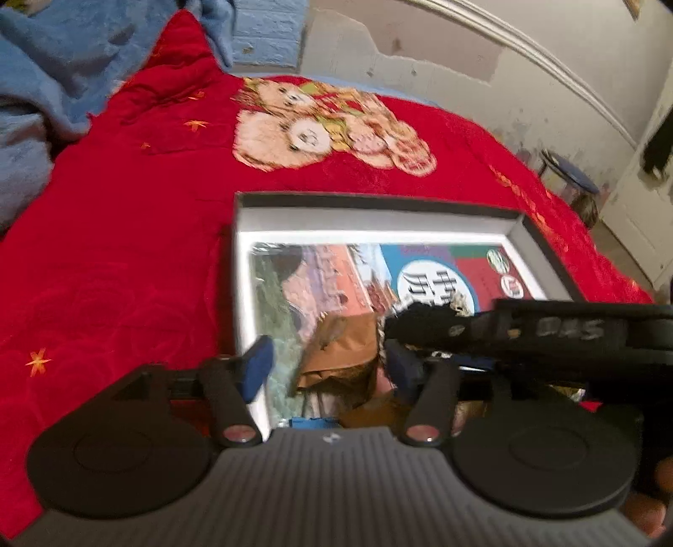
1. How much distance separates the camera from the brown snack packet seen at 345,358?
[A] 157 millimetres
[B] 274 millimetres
A
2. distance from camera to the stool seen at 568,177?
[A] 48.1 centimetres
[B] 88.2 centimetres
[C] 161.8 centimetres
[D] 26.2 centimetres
B
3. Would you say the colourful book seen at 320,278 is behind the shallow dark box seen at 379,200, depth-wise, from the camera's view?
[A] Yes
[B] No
B
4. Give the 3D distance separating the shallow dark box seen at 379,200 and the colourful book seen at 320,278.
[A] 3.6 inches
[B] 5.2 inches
A
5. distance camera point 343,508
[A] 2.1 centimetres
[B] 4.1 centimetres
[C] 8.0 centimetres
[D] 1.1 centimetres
B
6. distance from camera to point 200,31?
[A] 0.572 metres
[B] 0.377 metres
B
